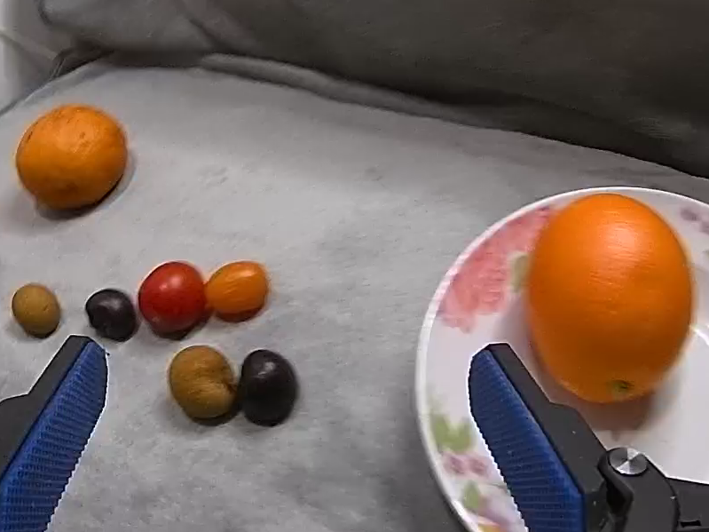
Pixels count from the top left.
If the image were flipped vertically, which would be further left, the small orange tomato at [237, 288] or the large orange at [607, 272]?
[A] the small orange tomato [B] the large orange
A
Sliding the camera sideways to centre the dark fruit at [109, 308], which way should it move, right or left?
[A] right [B] left
B
To keep a tool well away from the large orange at [607, 272], on which side of the dark fruit at [109, 308] should it wait, left or right in the image?
[A] left [B] right
A
Is it true that the small orange tomato at [237, 288] is anywhere but the right half of the image?
[A] yes [B] no
A
